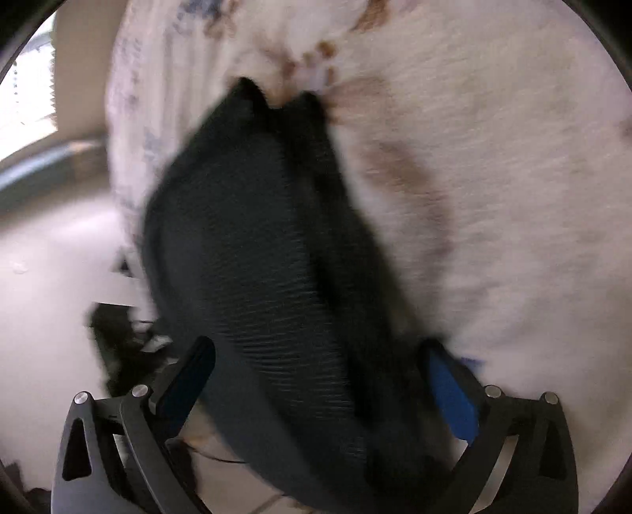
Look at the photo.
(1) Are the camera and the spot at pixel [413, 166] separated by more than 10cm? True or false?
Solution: false
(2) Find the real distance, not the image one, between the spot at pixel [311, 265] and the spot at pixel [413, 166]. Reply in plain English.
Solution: A straight line from the spot at pixel [311, 265] to the spot at pixel [413, 166] would be 5.5cm long.
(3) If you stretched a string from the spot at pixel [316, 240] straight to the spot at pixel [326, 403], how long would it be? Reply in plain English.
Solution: distance from the spot at pixel [316, 240] to the spot at pixel [326, 403] is roughly 7.3cm
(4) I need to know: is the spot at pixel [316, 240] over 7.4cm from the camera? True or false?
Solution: true
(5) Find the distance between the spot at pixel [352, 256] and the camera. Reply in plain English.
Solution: Measured from the camera, the spot at pixel [352, 256] is 9.9cm away.
